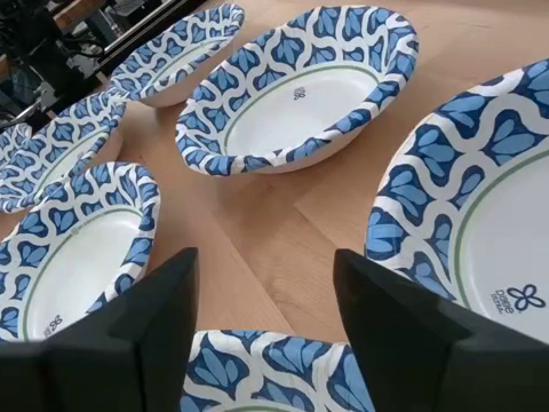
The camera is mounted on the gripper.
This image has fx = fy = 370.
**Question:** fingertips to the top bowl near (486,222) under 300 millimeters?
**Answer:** yes

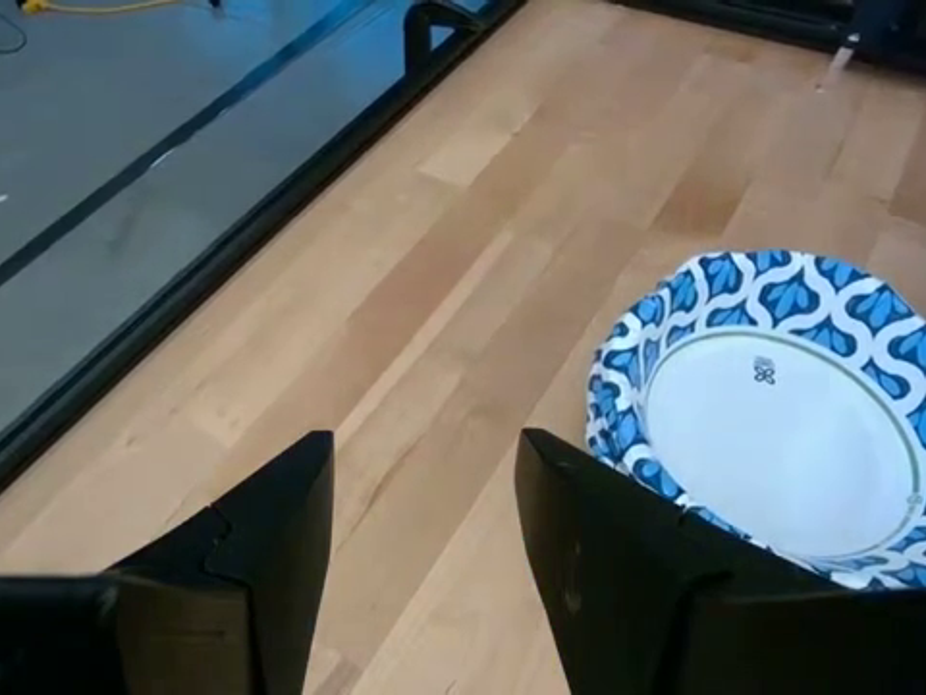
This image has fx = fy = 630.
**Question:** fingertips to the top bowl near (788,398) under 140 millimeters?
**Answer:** no

